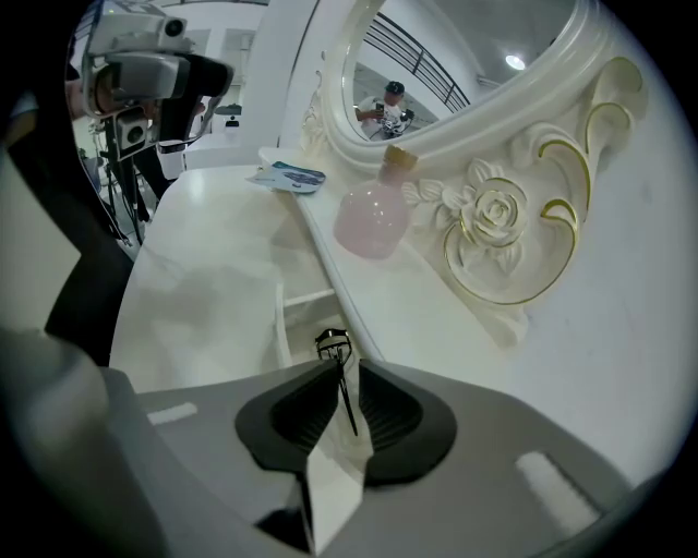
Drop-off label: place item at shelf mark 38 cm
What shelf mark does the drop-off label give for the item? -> 38 cm
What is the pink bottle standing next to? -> It stands on the white ledge next to the ornate mirror frame.
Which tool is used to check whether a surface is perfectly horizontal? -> A spirit level
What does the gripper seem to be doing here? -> It seems to be handling a small black item at a little open drawer in a white dressing table.
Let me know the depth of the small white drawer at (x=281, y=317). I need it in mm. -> 118 millimetres
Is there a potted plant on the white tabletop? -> No, there is no potted plant on the tabletop.
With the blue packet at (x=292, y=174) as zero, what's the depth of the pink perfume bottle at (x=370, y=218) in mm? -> -113 millimetres
